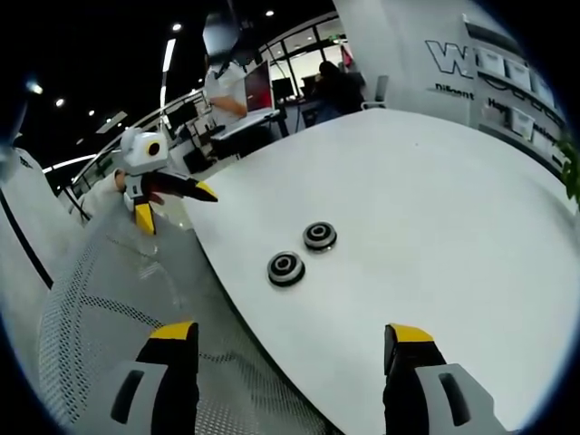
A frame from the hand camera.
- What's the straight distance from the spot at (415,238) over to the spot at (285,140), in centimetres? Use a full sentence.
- The direct distance between the spot at (415,238) and the spot at (285,140) works out to 60.5 cm.
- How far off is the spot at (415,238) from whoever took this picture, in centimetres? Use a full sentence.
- The distance between the lens and the spot at (415,238) is 22.0 cm.
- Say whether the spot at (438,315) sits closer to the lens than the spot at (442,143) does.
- Yes.
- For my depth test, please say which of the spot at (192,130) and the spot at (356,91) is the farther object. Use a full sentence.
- Of the spot at (192,130) and the spot at (356,91), the one sitting further away is the spot at (192,130).
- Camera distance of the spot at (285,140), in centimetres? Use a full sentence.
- The spot at (285,140) appears at a camera distance of 67.3 cm.
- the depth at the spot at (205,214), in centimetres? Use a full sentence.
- Relative to the camera, the spot at (205,214) sits at a depth of 40.5 cm.
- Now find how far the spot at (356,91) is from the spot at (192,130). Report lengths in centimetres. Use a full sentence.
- As the crow flies, the spot at (192,130) to the spot at (356,91) is 286.6 cm.
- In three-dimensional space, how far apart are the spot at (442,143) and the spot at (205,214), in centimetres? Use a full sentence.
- The estimated distance from the spot at (205,214) to the spot at (442,143) is 71.9 cm.
